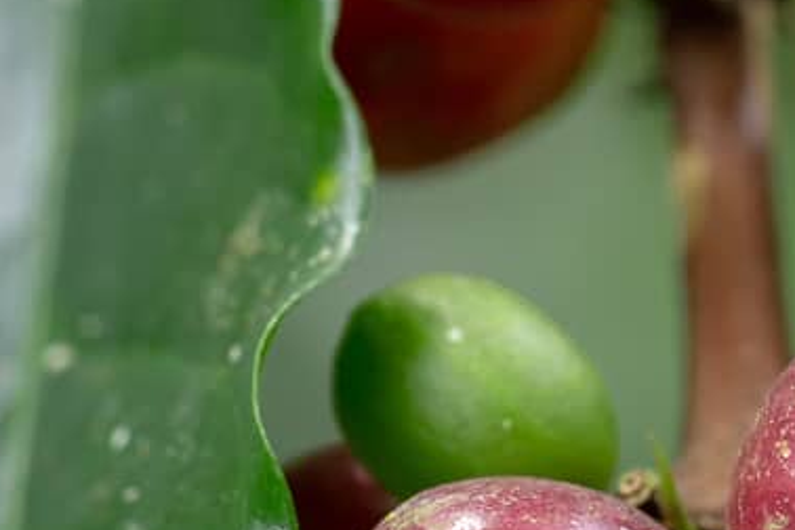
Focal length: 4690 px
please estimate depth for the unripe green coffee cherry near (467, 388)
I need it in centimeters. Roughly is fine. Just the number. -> 20
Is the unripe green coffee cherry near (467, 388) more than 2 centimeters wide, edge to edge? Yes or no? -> No.
